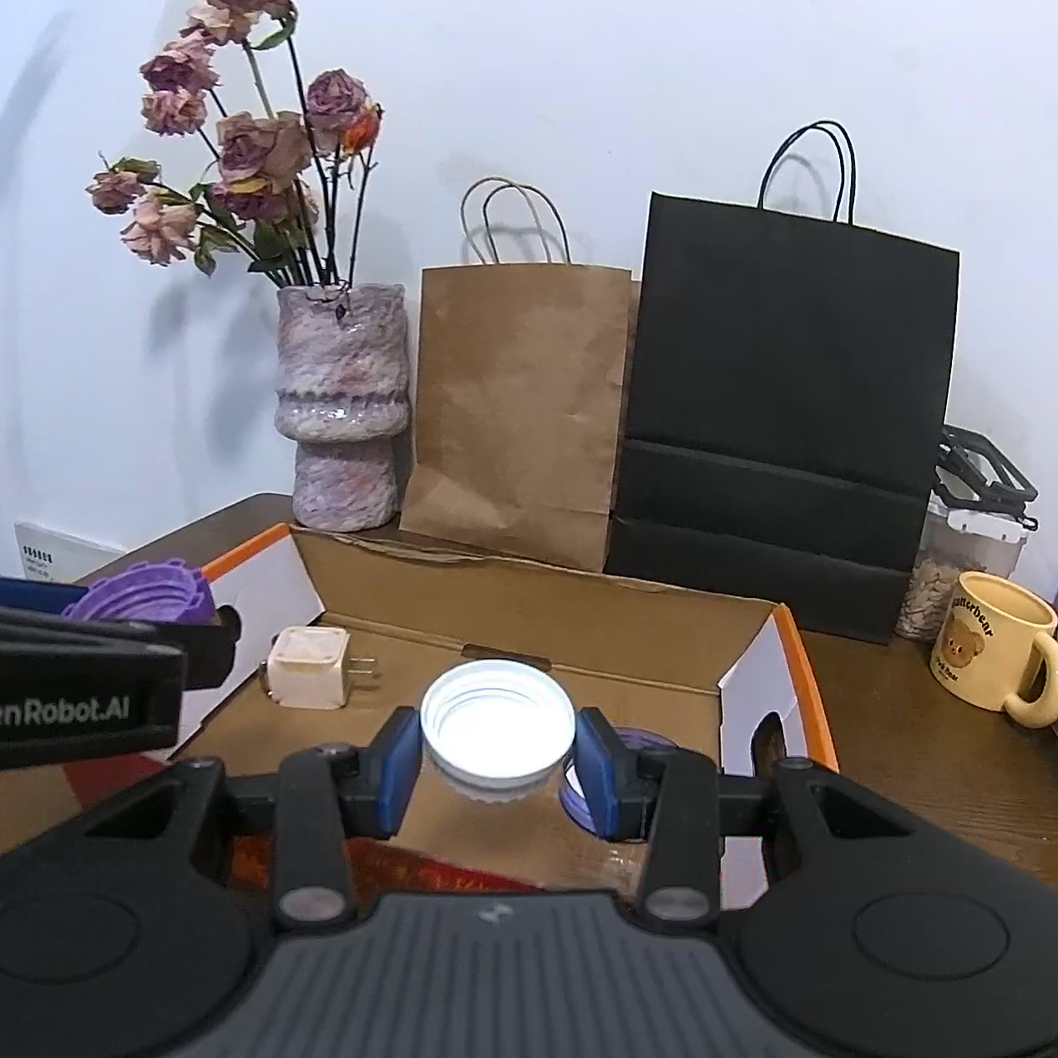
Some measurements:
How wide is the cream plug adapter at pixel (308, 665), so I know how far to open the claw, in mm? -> 49 millimetres
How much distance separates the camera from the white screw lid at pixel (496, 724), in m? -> 0.148 metres
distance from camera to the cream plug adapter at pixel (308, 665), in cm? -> 32.9 centimetres
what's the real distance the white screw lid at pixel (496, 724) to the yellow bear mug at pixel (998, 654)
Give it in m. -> 0.414 metres
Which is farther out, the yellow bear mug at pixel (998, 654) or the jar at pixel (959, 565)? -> the jar
